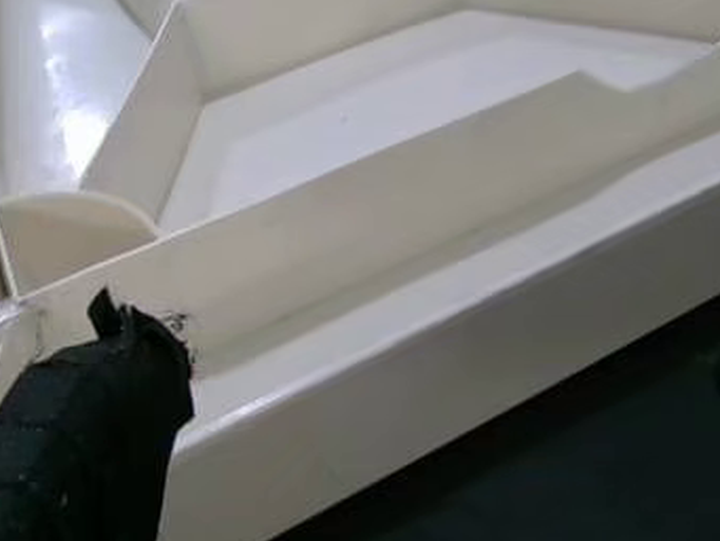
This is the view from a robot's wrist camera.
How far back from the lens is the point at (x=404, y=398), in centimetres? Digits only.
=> 14
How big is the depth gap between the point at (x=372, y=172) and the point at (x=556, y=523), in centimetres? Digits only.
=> 3
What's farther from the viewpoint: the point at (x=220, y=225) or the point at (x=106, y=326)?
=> point at (x=220, y=225)
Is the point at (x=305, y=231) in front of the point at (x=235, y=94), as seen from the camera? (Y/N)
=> Y
